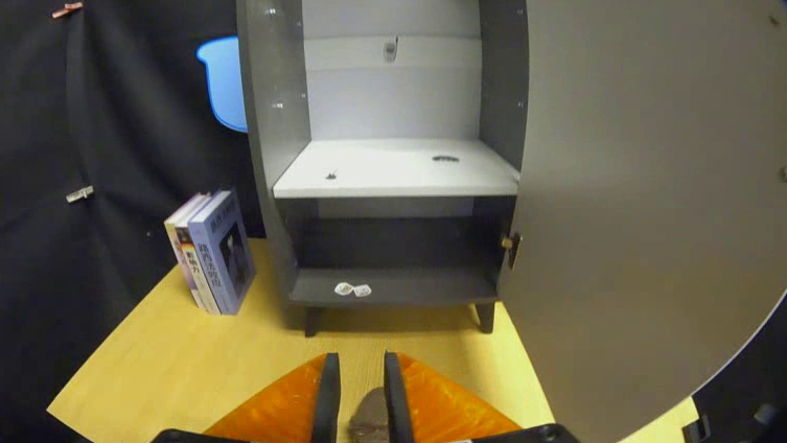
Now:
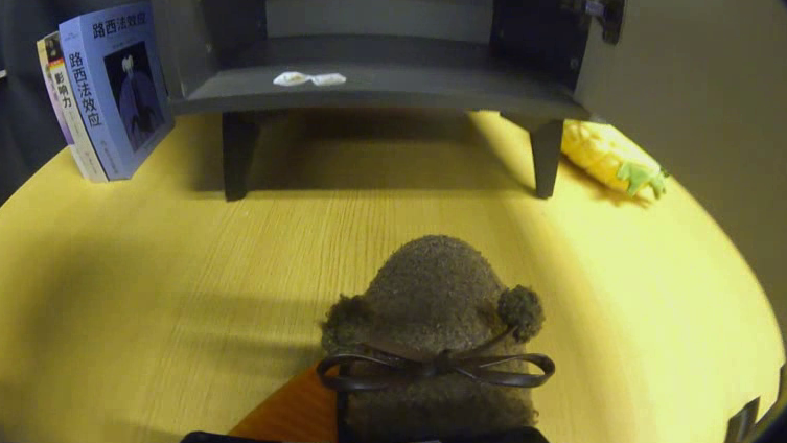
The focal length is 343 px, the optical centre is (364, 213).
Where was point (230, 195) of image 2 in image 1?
[308, 334]
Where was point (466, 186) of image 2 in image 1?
[442, 328]
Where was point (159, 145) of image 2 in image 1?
[249, 290]
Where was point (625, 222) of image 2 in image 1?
hidden
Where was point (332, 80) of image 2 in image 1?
[364, 292]
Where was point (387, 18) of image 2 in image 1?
[400, 204]
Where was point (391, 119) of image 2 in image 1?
hidden
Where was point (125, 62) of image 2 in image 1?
[229, 241]
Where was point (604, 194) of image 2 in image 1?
hidden
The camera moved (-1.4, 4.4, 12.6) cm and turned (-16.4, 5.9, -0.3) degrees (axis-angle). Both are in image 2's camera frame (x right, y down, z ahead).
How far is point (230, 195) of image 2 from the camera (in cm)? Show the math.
Match in image 1: (308, 334)
Lens distortion: too large to triangulate
Estimated depth ≈ 13.7 cm
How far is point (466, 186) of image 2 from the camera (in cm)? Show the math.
Match in image 1: (442, 328)
Lens distortion: too large to triangulate
Estimated depth ≈ 15.0 cm
